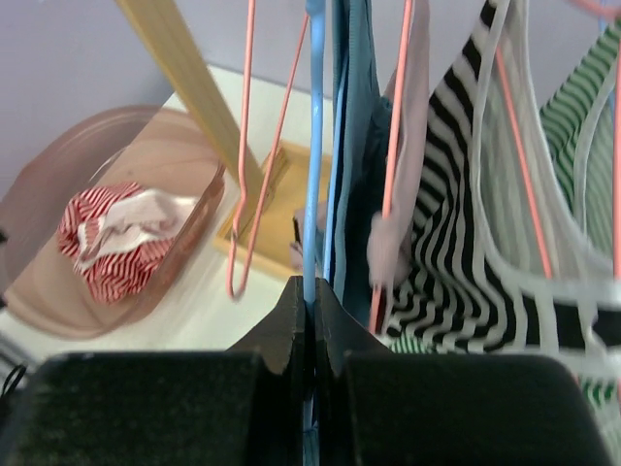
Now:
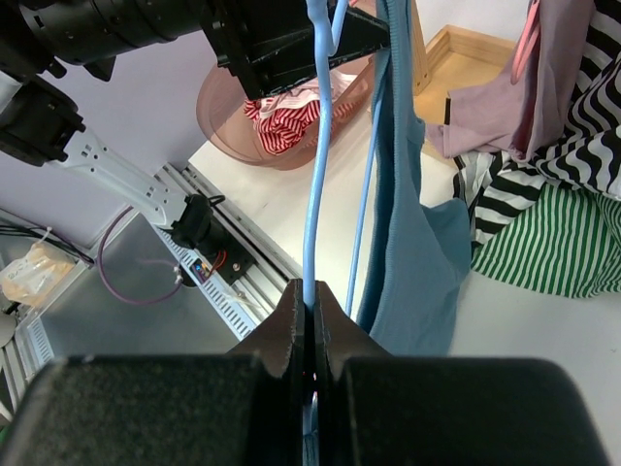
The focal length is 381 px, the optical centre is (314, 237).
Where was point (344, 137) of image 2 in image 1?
[191, 269]
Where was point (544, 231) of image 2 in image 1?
hidden
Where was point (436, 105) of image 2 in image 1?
[285, 223]
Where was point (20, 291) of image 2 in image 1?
out of view
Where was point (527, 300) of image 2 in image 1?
hidden
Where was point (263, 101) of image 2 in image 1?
[81, 238]
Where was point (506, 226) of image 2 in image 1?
hidden
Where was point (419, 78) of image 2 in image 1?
[262, 199]
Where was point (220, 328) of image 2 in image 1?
out of view
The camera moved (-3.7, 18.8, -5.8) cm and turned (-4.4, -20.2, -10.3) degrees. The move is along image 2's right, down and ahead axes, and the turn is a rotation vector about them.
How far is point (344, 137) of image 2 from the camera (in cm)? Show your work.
In image 1: (191, 269)
Lens distortion: small
Without the rotation = (191, 269) rotated by (4.4, 20.2, 10.3) degrees = (328, 229)
Parallax in y = 229 - 137 = 92 px
Pixels from centre = 229 - 237 = -8 px
Depth = (focal length * move down - pixels from centre * move ahead) / parallax = (381 * 18.8 - (-8) * (-5.8)) / 92 = (7162.8 - 46.4) / 92 = 7116.4 / 92 = 77.4 cm
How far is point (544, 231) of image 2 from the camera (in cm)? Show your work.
In image 1: hidden, so can't triangulate
Depth by eye: about 53.1 cm
